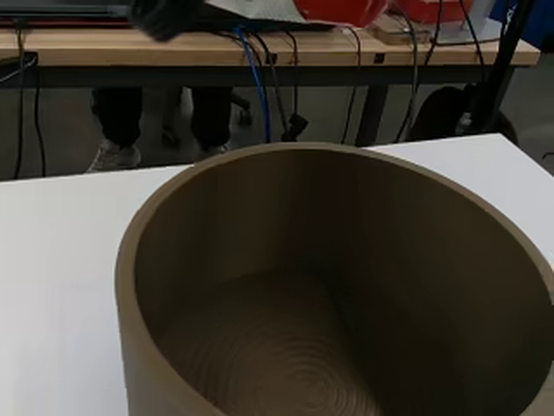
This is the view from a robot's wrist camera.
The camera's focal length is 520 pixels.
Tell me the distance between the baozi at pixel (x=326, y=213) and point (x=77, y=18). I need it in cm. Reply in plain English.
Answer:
The camera can't see the baozi from here.
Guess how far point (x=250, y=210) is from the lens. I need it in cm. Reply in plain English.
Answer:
27.3 centimeters, roughly.
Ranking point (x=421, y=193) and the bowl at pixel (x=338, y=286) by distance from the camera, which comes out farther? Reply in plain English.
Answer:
The bowl at pixel (x=338, y=286) is the farther one.
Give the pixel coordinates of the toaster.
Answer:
The camera can't see the toaster from here.
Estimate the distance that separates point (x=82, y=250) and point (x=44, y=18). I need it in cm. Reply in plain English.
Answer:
Around 68.0 centimeters.
